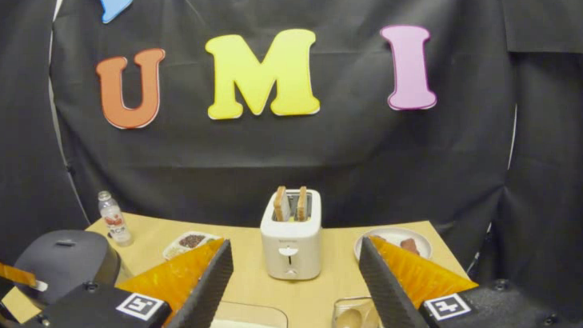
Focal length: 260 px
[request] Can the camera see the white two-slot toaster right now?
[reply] yes
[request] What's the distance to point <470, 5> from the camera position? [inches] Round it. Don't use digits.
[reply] twenty-four inches
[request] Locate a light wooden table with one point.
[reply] <327, 298>
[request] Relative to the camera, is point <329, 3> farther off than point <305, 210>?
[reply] yes
